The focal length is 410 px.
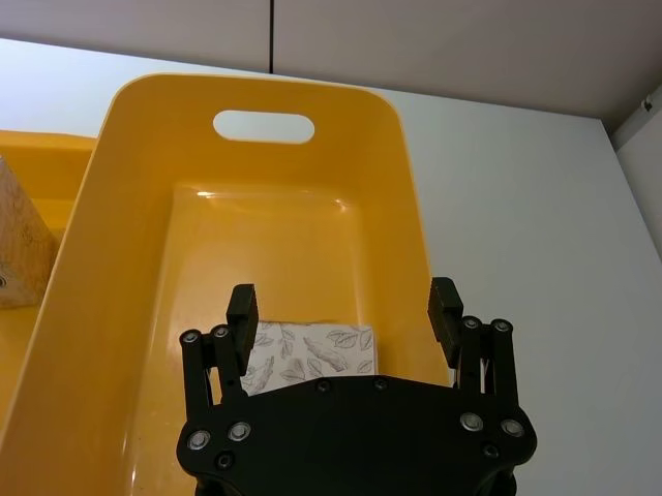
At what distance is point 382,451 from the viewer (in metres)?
0.101

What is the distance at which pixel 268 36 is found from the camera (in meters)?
0.440

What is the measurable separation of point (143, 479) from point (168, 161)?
24.0cm

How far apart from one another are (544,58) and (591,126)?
141mm

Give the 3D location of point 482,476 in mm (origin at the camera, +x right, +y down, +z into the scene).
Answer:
(35, 55, 95)

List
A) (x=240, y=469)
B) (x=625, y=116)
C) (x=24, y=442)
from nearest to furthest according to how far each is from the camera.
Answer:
(x=240, y=469) → (x=24, y=442) → (x=625, y=116)

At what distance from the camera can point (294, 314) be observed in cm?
33.7

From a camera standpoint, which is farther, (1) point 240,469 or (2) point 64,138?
(2) point 64,138

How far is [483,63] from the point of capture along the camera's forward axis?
1.559 ft

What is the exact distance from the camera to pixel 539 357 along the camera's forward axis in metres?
0.367

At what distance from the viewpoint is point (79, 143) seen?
29.5 centimetres

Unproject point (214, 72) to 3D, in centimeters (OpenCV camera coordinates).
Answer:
(-13.3, -19.6, 45.4)

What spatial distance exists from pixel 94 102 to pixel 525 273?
0.467m

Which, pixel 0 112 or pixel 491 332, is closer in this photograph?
pixel 491 332

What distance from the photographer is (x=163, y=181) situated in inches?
13.92

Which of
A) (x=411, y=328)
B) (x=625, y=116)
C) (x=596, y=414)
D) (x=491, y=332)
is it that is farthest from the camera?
(x=625, y=116)

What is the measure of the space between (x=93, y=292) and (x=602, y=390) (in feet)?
1.372

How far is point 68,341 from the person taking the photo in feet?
0.704

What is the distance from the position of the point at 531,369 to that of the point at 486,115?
0.318 meters

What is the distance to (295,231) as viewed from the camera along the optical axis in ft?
1.228

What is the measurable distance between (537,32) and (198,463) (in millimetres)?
516

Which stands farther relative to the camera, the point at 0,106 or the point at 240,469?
the point at 0,106

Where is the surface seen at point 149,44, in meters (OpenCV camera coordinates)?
(-0.203, -0.224, 0.445)
